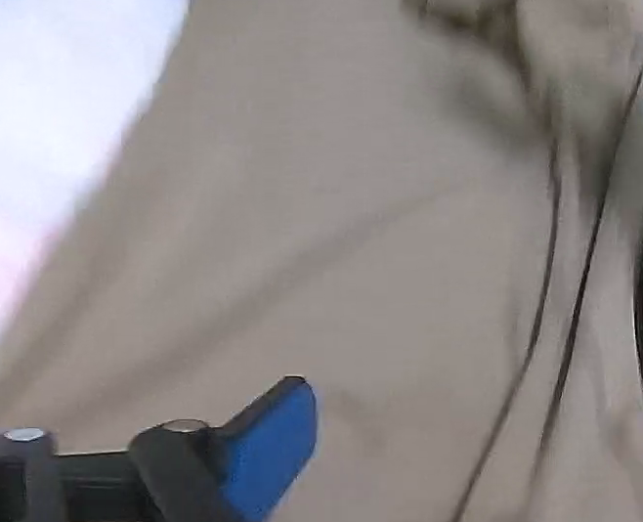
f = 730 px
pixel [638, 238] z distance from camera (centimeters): 34.9
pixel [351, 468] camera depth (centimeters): 23.5
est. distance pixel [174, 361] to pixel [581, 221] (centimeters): 21.5
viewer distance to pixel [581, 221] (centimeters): 34.9
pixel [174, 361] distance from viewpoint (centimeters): 24.8
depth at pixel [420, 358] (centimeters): 27.4
